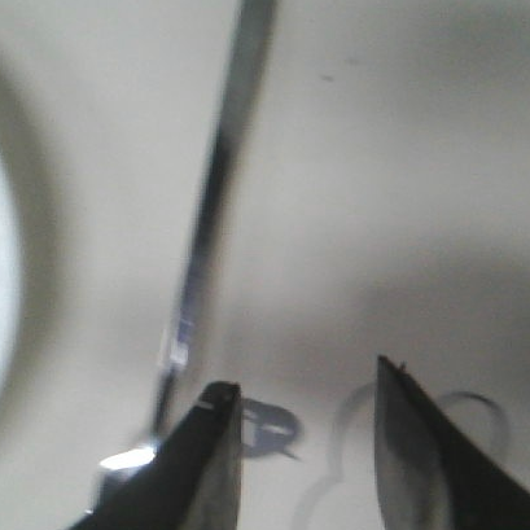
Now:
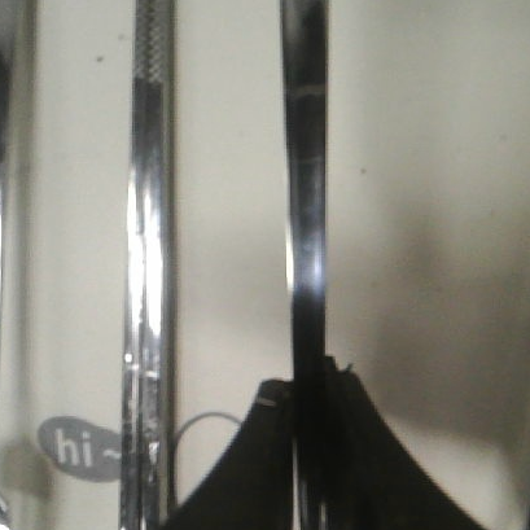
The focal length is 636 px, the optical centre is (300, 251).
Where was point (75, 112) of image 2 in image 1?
[295, 119]
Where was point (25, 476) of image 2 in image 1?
hidden
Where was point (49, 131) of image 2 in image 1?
[266, 133]
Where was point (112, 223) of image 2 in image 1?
[315, 217]
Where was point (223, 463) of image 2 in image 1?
on the gripper
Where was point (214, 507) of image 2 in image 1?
on the gripper
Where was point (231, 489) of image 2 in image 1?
on the gripper
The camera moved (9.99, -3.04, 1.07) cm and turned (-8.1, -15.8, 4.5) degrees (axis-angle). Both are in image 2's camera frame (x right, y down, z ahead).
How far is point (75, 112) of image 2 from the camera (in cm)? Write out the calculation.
Same point in image 1: (295, 119)
Lens distortion: small
Without the rotation = (295, 119) rotated by (8.1, 15.8, -4.5) degrees = (463, 8)
Shift in x = 463 - 75 = 388 px
Pixels from centre = 463 - 300 = 163 px
Depth = (focal length · move right - pixels from centre · move ahead) / shift = (636 · 9.99 - 163 · 1.07) / 388 = (6353.64 - 174.41) / 388 = 6179.23 / 388 = 15.9 cm
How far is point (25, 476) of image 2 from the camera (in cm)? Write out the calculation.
Same point in image 1: hidden, so can't triangulate
Depth by eye ≈ 18.5 cm
